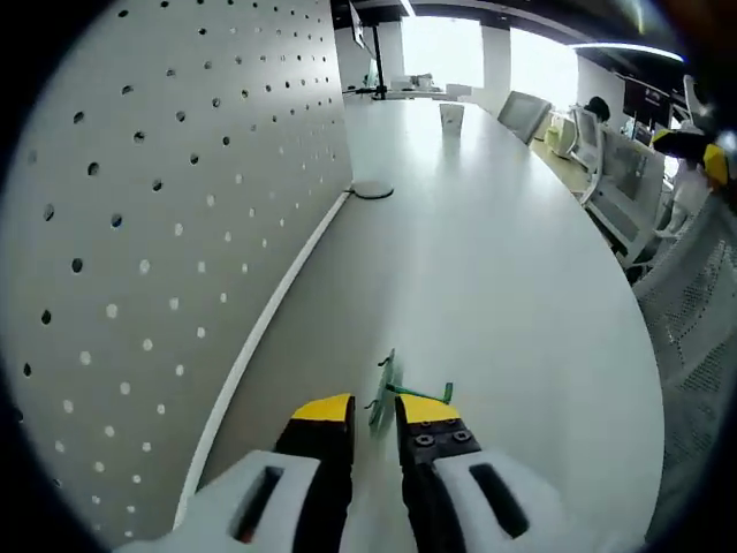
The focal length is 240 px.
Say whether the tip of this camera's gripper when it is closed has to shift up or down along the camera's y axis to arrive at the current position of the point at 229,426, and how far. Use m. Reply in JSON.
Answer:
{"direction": "down", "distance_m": 0.043}

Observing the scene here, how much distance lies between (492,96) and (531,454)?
5.425m

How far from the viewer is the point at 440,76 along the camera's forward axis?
3215 millimetres

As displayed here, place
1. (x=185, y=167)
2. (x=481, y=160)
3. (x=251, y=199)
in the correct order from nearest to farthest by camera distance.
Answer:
(x=185, y=167), (x=251, y=199), (x=481, y=160)

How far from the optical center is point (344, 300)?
0.182 m

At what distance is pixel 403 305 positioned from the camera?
6.83 inches

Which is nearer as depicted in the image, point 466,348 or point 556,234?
point 466,348

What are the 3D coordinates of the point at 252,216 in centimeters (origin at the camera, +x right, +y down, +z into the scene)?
(-7.9, -4.3, 14.3)

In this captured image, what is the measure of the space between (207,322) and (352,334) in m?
0.094

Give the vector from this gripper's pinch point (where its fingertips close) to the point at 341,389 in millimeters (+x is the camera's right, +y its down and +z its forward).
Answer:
(-16, 14, 10)

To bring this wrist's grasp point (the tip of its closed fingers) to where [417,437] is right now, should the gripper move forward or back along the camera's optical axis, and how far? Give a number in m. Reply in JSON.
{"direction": "back", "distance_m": 0.057}

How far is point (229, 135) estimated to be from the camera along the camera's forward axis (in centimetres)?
10.4

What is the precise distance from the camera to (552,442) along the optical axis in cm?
9.0

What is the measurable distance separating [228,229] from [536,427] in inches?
8.54

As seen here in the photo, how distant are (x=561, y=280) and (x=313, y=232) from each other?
0.240 meters

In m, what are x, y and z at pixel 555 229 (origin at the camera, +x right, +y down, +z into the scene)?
(0.215, -0.061, 0.223)

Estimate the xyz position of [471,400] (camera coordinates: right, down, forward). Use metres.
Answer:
(0.057, 0.069, 0.121)

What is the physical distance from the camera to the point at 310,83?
0.526 feet

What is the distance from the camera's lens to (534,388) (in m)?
0.117

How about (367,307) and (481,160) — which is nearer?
(367,307)

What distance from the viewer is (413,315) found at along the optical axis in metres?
0.167

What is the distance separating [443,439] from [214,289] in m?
0.135

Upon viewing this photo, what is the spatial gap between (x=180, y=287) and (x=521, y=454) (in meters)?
0.203

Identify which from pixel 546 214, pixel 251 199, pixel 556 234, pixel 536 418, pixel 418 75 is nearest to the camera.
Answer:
pixel 536 418

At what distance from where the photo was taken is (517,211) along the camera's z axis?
25.1 cm

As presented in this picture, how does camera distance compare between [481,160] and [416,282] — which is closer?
[416,282]

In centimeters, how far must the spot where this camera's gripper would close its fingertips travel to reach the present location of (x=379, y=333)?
3.9
